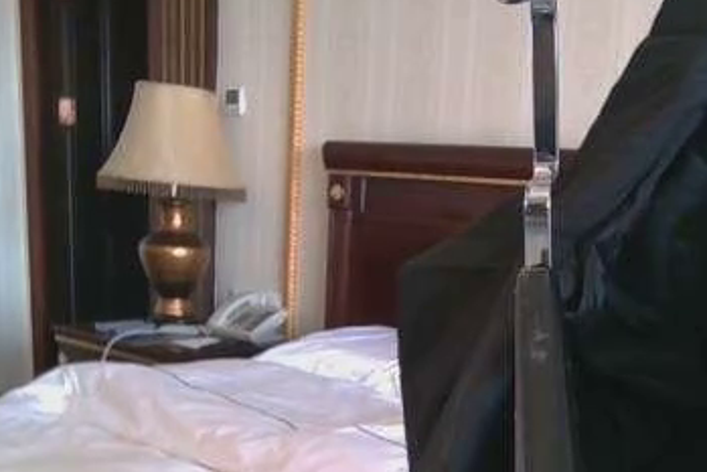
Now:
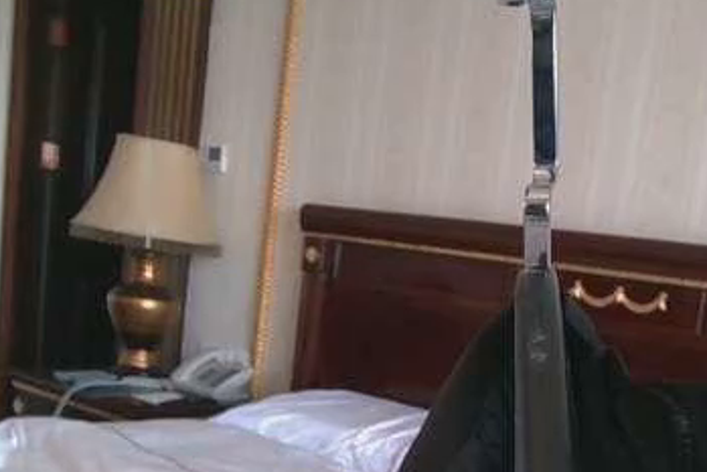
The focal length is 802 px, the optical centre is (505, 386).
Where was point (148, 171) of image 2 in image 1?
[168, 117]
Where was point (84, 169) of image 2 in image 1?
[101, 120]
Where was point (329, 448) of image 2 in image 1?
[371, 379]
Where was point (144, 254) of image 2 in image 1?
[171, 202]
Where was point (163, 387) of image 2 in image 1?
[200, 333]
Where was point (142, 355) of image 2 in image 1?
[177, 303]
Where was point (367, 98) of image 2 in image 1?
[383, 28]
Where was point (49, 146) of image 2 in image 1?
[65, 101]
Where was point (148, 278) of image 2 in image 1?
[177, 226]
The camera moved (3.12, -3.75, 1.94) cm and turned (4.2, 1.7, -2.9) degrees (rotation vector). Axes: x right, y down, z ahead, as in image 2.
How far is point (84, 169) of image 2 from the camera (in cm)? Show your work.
Same point in image 1: (101, 120)
Lens distortion: small
With the camera's turn undone = (101, 120) rotated by (-4.2, -1.7, 2.9) degrees = (93, 160)
Parallax in x = 93 - 84 = 9 px, too small to triangulate
Estimated depth: about 342.2 cm
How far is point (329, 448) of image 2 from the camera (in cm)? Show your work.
Same point in image 1: (371, 379)
Lens distortion: small
With the camera's turn undone = (371, 379) rotated by (-4.2, -1.7, 2.9) degrees = (345, 431)
Parallax in y = 431 - 448 = -17 px
Pixels from centre = 431 - 386 = 45 px
Depth = (focal length * move down - pixels from centre * move ahead) / parallax = (802 * (-3.75) - 45 * 1.94) / (-17) = (-3007.5 - 87.3) / (-17) = -3094.8 / (-17) = 182.0 cm
